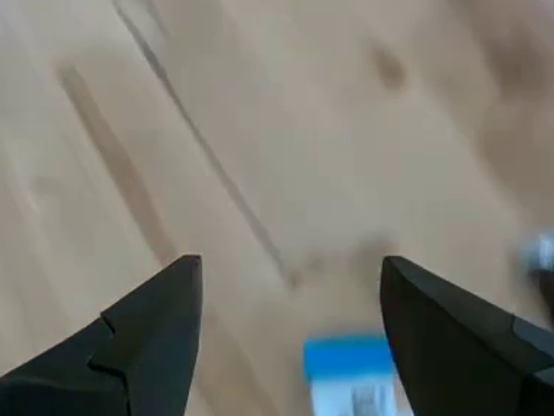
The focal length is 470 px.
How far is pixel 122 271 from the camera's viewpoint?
0.209 meters

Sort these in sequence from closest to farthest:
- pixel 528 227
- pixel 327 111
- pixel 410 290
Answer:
pixel 410 290 < pixel 528 227 < pixel 327 111

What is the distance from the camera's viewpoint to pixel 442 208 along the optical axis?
0.182 m

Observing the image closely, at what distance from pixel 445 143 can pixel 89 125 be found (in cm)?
15.9

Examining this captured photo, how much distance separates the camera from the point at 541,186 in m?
0.175

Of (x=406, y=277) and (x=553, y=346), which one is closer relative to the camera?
(x=553, y=346)

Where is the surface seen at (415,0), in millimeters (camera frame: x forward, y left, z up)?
(194, -56, 85)

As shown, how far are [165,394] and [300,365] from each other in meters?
0.118

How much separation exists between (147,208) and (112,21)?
96 mm

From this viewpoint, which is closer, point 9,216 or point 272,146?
point 272,146

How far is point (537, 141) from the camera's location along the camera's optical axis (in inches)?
6.98

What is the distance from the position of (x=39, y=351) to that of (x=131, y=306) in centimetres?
16.7

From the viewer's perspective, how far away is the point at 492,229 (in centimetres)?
17.7

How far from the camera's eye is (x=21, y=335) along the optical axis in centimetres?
21.7

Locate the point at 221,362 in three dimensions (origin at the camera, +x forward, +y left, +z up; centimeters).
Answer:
(19.4, 2.3, -6.3)

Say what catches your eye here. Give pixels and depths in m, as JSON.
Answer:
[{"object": "blue-and-white bar", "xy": [355, 394], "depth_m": 0.171}]

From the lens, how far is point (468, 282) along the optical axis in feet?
0.580

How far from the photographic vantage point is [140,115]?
0.711 ft
